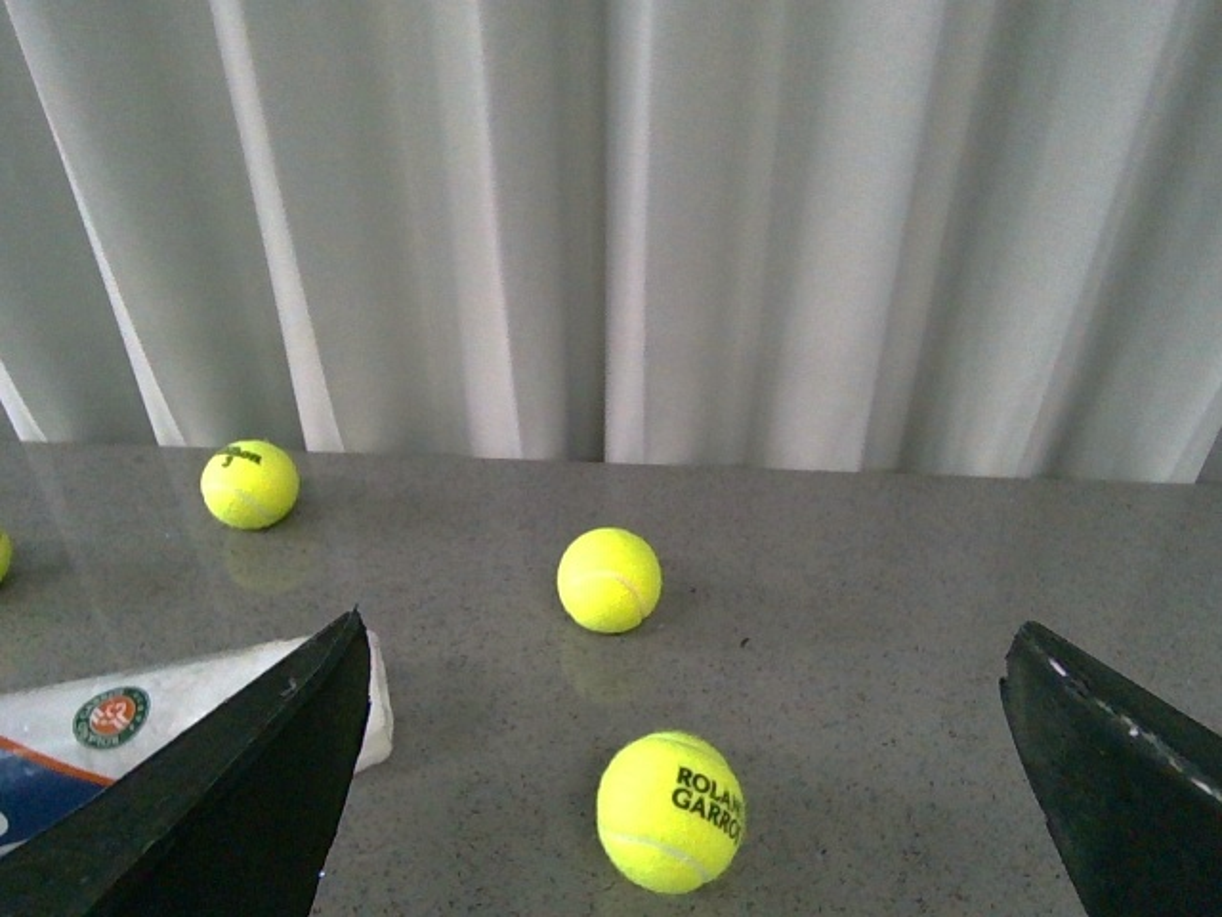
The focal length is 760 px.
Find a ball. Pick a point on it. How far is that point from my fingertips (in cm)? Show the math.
Where the fingertips would meet: at (671, 638), depth ~ 10.0 cm
Ball: at (673, 810), depth ~ 32.1 cm
Forward = object depth - fingertip depth = 32.1 - 10.0 = 22.1 cm
Right of the fingertips ~ 1.8 cm
Down from the fingertips ~ 12.3 cm
Distance = sqrt(forward**2 + right**2 + down**2) = sqrt(22.1**2 + 1.8**2 + 12.3**2) = 25.4 cm
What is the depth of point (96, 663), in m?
0.479
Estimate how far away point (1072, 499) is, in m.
0.670
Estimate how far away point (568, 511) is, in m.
0.642
